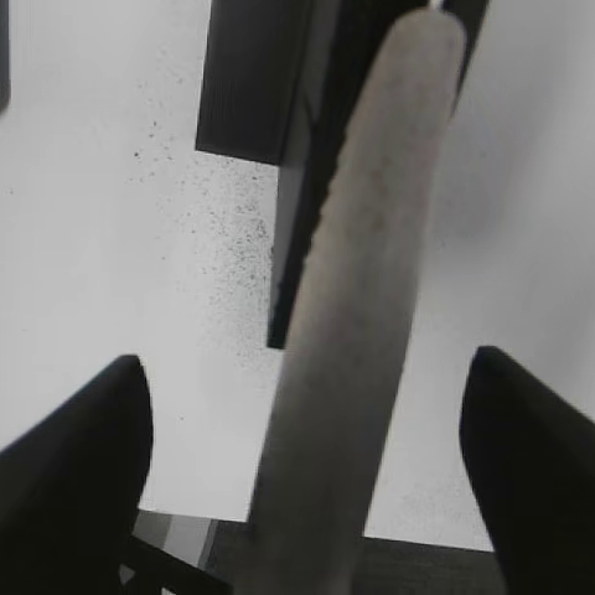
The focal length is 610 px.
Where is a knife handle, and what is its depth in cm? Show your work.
Location: (363, 298)
Edges: (297, 291), (412, 317)
Size in the image = sqrt((412 - 297)**2 + (317 - 291)**2) = 118 px
Real size ~ 1.7 cm
Depth = focal length * real size / size in the image = 610 * 1.7 / 118 = 8.8 cm
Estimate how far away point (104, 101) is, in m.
0.203
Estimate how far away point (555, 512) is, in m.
0.085
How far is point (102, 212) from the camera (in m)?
0.222
